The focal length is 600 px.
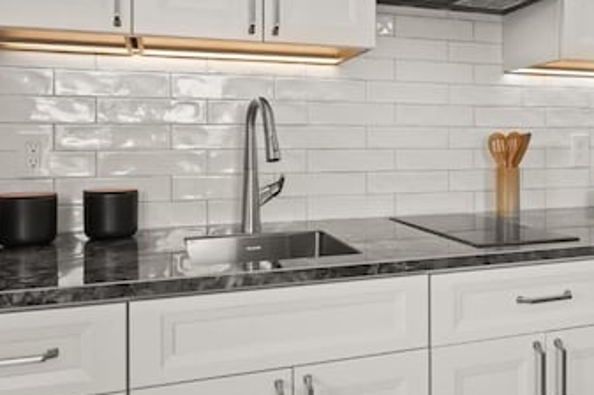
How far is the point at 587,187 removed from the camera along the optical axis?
2327mm

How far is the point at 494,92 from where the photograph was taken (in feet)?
7.17

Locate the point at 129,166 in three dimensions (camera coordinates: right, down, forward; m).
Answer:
(-0.50, -0.10, 1.89)

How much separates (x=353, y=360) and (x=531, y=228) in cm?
78

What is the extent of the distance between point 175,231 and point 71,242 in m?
0.29

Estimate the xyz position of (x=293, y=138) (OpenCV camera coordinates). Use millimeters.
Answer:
(-7, -200, 2008)

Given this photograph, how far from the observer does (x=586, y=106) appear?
7.54 feet

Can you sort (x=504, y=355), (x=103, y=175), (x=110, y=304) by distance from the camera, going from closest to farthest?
(x=110, y=304) → (x=504, y=355) → (x=103, y=175)

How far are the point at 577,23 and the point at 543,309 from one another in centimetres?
97

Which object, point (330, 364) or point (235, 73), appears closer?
point (330, 364)

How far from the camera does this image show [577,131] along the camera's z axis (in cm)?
230

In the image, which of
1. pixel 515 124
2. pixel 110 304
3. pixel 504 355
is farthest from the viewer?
pixel 515 124

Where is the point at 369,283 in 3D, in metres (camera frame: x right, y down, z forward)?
(0.17, 0.19, 1.39)

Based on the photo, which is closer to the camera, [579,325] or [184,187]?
[579,325]

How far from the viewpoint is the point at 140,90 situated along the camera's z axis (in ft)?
6.17

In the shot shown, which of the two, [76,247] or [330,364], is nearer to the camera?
[330,364]

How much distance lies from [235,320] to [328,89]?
3.18 feet

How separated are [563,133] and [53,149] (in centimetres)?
183

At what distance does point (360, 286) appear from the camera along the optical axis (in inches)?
54.6

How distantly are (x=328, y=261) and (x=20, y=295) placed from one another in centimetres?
62

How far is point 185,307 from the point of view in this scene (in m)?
1.30

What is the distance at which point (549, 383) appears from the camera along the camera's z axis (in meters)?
1.54

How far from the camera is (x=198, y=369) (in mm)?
1310
